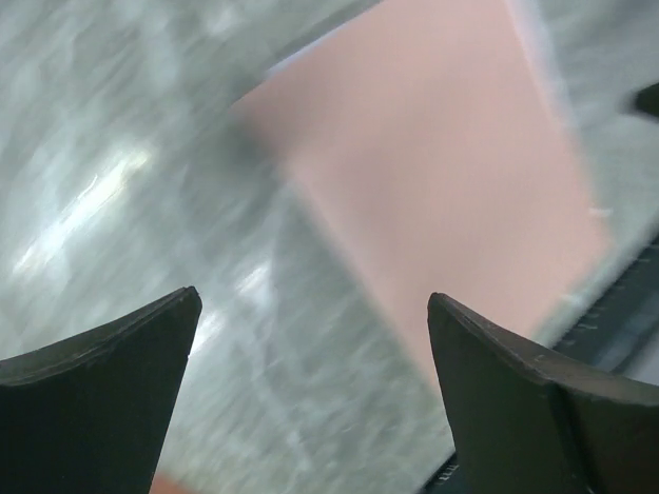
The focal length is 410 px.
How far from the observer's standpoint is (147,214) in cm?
26.8

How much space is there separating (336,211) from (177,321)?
19.7 cm

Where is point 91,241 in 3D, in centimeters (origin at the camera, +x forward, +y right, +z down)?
(26.0, -15.2, -0.3)

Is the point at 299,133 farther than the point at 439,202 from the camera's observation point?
No

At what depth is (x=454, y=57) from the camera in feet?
1.04

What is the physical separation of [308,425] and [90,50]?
31.2 centimetres

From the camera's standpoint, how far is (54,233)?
25.2 cm

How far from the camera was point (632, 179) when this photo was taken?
0.41 m

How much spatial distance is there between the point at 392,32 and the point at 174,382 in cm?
27.8

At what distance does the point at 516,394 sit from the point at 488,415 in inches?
0.65

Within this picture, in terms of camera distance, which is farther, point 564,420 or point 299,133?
point 299,133

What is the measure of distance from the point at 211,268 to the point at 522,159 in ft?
0.91

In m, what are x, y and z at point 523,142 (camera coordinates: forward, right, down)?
(0.358, 0.169, -0.091)

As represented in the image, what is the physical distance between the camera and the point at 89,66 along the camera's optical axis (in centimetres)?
24.0

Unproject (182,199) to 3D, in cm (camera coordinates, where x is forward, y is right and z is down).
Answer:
(27.4, -9.7, -3.2)

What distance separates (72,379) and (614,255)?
1.629ft

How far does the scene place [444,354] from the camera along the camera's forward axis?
0.13 meters

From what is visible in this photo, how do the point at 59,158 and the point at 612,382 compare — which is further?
the point at 59,158

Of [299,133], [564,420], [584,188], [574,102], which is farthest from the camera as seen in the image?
[584,188]

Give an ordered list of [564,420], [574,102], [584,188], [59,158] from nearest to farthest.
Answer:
[564,420] → [59,158] → [574,102] → [584,188]

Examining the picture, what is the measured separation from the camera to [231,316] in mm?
302

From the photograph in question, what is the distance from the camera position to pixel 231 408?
0.32 meters

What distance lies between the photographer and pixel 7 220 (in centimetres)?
24.2
